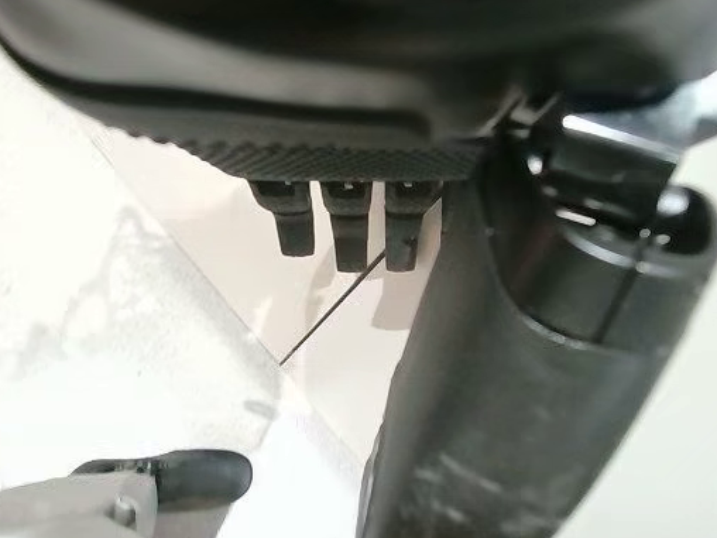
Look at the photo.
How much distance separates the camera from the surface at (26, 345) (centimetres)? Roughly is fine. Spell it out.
fifty-seven centimetres
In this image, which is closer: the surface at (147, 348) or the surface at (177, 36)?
the surface at (177, 36)
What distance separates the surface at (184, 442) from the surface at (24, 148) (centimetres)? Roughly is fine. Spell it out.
forty-two centimetres
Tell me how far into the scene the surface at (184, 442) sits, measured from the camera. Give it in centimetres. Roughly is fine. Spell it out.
fifty-six centimetres
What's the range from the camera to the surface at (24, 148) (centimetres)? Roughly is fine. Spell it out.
fifty-nine centimetres
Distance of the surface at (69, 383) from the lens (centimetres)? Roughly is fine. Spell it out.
fifty-seven centimetres
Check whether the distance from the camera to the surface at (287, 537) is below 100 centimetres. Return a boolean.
true
